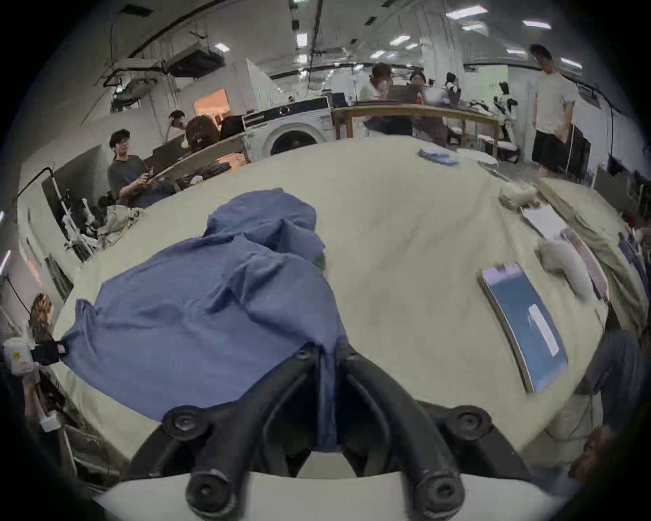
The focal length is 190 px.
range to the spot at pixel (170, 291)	21.2cm
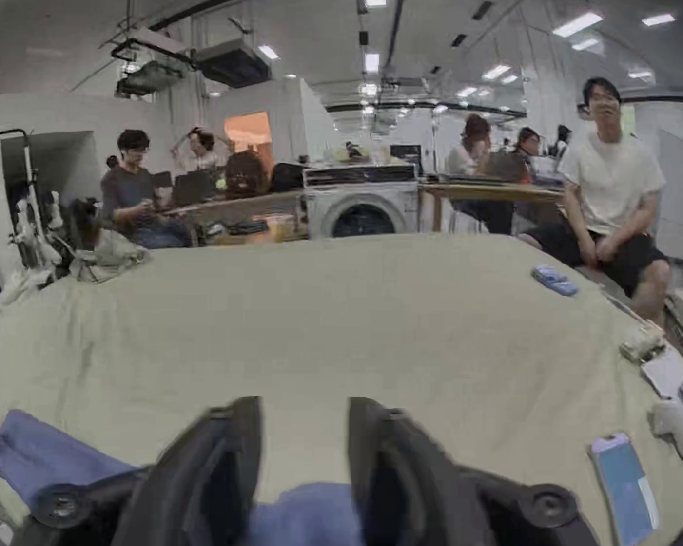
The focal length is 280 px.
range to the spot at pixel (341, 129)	698.7cm
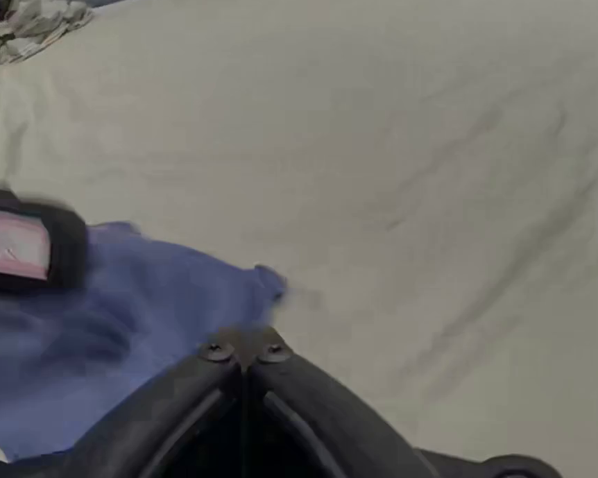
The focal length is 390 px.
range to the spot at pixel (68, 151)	37.9cm
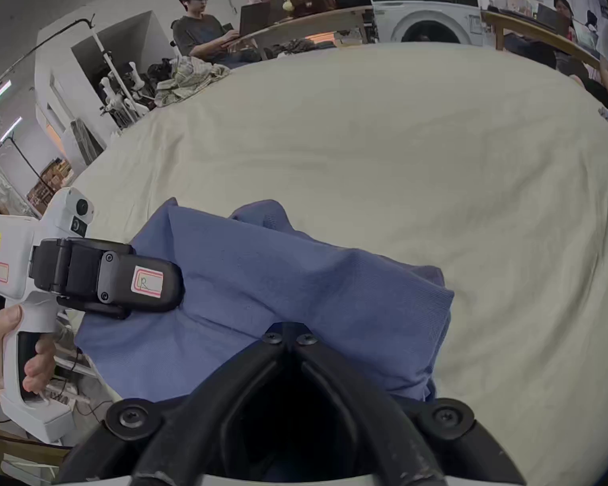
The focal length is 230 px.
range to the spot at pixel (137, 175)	32.8cm
